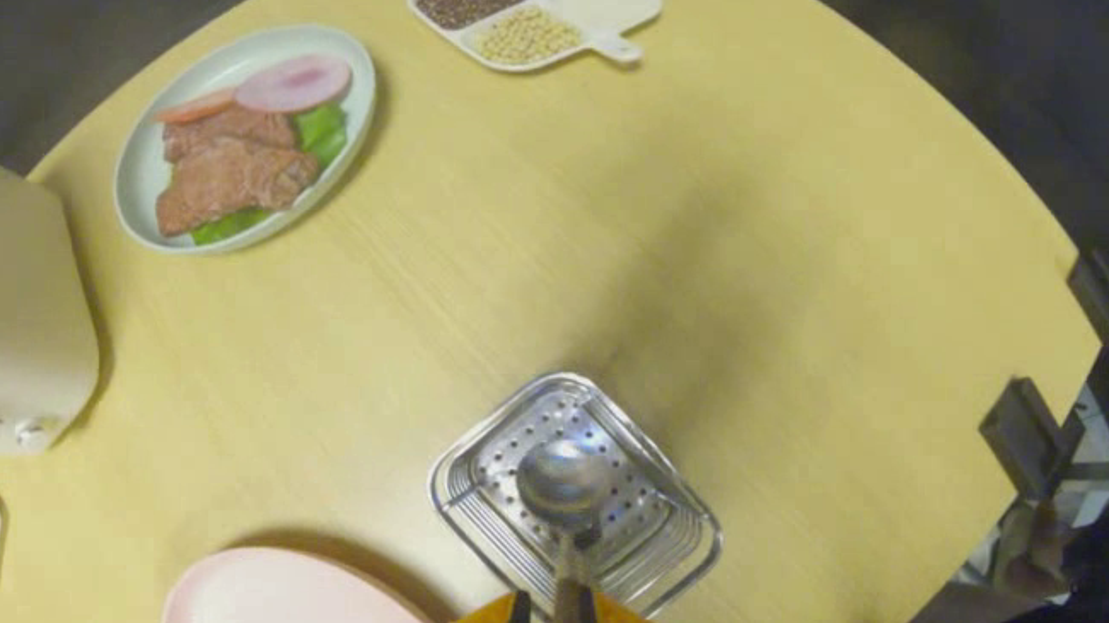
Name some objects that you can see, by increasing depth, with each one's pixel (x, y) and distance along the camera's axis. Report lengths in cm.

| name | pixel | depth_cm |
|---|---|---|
| cooked meat slice | [219, 178] | 26.1 |
| cooked meat slice | [183, 139] | 27.2 |
| white divided dish | [140, 173] | 27.8 |
| green lettuce leaf | [323, 130] | 28.4 |

